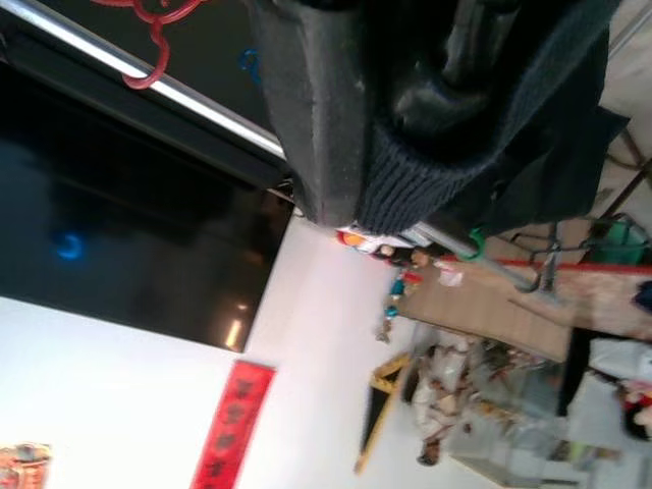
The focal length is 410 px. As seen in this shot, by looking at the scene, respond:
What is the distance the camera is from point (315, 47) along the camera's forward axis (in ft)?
0.284

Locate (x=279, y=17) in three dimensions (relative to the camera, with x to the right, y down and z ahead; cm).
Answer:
(-1.0, -4.7, 8.2)

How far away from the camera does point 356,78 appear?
0.384 feet

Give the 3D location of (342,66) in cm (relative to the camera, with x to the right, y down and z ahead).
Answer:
(0.3, -4.3, 9.6)

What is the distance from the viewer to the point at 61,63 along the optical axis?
1.022m

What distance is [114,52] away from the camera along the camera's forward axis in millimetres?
489

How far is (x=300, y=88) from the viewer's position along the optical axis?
0.093m

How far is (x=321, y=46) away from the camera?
87 mm

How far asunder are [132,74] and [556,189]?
2.684 ft

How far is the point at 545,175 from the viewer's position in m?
0.870

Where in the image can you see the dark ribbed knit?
[408,122]

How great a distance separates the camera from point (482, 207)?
2.791ft

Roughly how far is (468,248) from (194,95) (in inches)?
23.59
